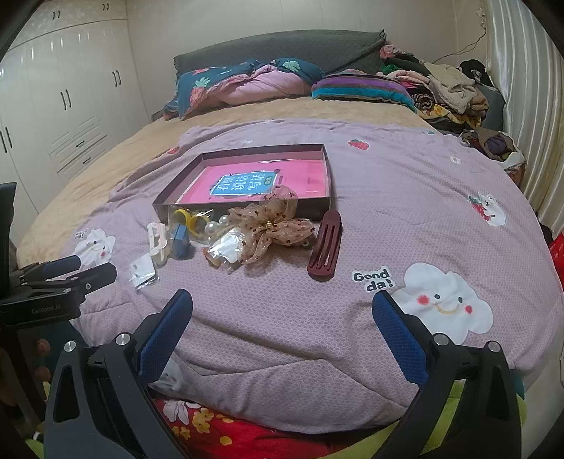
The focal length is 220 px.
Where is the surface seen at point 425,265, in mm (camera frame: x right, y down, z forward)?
(180, 45, 233)

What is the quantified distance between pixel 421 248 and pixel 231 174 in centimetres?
39.7

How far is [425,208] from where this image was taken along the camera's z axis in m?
0.314

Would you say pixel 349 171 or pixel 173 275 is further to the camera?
pixel 349 171

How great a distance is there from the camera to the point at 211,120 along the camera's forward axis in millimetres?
1023

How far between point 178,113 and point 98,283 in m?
1.533

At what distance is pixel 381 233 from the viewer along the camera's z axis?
0.285m

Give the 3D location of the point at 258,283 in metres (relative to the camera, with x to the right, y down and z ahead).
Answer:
(-0.028, 0.062, 0.250)

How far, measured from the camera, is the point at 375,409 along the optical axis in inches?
6.03

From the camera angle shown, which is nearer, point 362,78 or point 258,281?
point 258,281

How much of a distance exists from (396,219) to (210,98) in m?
1.395

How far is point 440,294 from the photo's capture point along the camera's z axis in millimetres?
200

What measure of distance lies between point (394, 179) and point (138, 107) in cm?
310.6

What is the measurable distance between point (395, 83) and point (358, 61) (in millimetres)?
841

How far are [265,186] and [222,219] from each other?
0.418 feet

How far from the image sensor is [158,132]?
1.098 m

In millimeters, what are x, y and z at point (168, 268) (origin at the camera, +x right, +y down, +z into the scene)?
(-160, 55, 280)

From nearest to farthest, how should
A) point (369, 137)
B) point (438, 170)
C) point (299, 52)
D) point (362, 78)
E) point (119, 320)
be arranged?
point (119, 320) → point (438, 170) → point (369, 137) → point (362, 78) → point (299, 52)

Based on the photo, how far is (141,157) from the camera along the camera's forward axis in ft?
2.529

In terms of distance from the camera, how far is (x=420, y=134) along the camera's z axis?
58.8cm

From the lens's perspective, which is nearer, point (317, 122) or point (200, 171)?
point (200, 171)

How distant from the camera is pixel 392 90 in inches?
38.68

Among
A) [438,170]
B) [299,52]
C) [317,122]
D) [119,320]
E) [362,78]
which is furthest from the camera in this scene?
[299,52]
